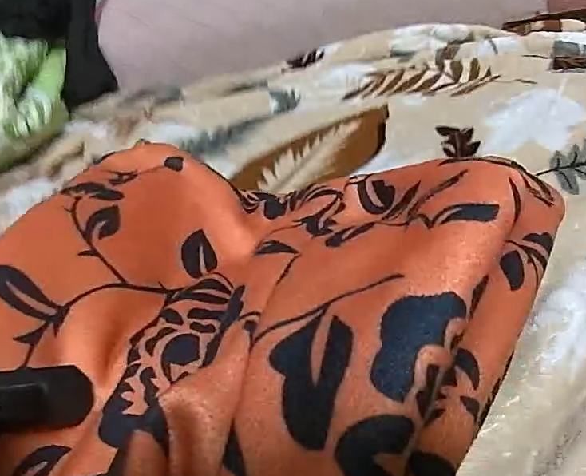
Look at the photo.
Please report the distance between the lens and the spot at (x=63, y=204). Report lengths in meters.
0.196 m.
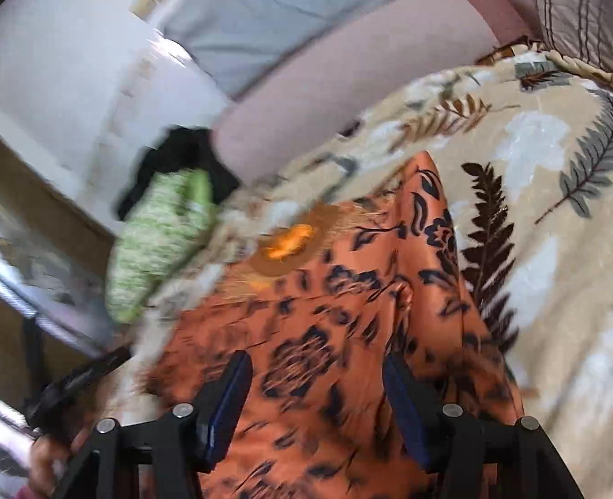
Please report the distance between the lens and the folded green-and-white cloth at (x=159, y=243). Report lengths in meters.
0.593 m.
